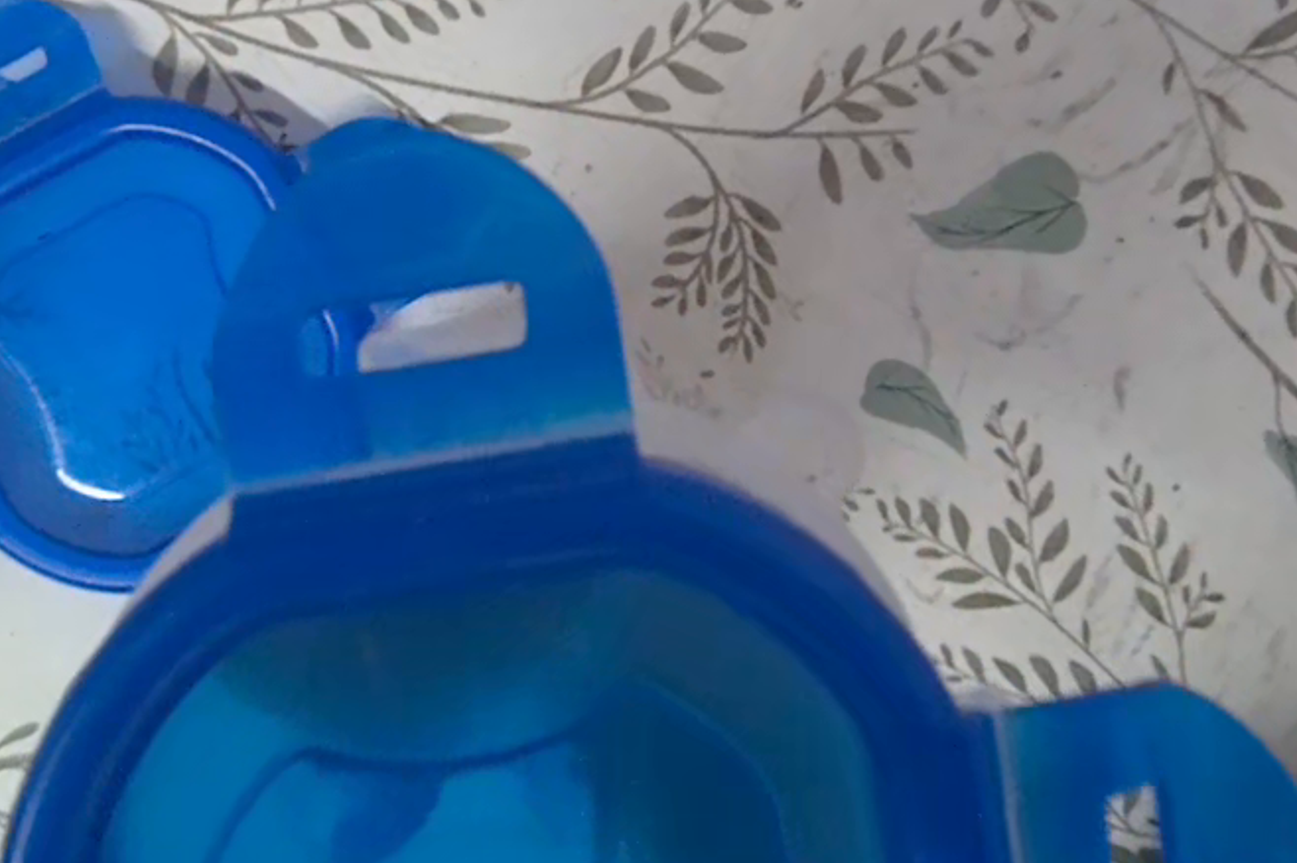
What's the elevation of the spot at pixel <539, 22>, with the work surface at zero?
0.000 m.
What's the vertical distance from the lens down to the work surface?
0.253 m.
